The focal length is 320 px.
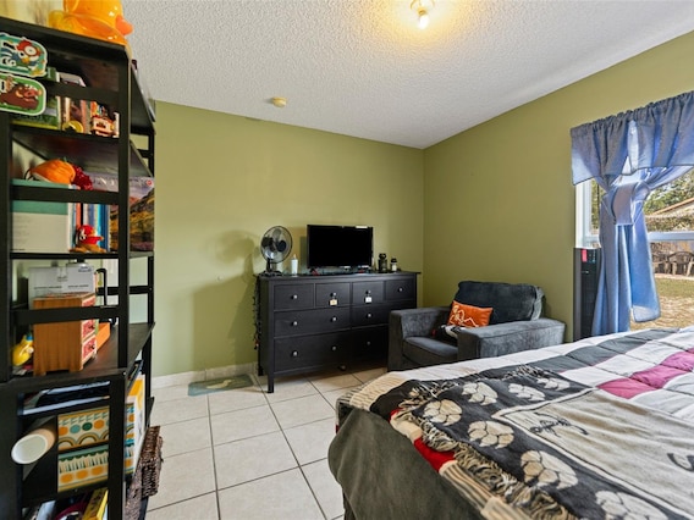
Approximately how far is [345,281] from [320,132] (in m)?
1.62

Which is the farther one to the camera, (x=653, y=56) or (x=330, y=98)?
(x=330, y=98)

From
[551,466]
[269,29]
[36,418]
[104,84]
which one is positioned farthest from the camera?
[269,29]

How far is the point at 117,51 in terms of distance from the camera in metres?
1.05

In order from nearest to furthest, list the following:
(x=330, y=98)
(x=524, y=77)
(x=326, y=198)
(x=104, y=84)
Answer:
(x=104, y=84), (x=524, y=77), (x=330, y=98), (x=326, y=198)

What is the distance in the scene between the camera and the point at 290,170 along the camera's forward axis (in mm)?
3308

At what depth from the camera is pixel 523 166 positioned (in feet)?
9.01

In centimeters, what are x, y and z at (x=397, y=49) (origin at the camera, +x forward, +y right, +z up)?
(201, 32, 131)

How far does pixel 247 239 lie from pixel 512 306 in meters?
2.43

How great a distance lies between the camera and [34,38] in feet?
3.26

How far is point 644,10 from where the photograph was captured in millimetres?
1608

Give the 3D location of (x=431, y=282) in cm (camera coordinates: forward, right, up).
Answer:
(385, 103, -27)

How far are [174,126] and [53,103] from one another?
6.76 ft

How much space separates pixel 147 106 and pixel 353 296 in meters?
2.12

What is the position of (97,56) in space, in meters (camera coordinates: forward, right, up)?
(1.07, -0.79, 0.65)

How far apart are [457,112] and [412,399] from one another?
107 inches

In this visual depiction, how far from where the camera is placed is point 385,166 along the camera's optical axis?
3769 mm

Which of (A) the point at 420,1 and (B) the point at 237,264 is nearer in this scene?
(A) the point at 420,1

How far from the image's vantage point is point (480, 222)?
317cm

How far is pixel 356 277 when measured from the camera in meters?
3.05

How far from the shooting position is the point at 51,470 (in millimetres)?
1077

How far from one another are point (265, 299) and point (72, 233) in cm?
171

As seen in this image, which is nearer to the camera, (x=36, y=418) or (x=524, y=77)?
(x=36, y=418)
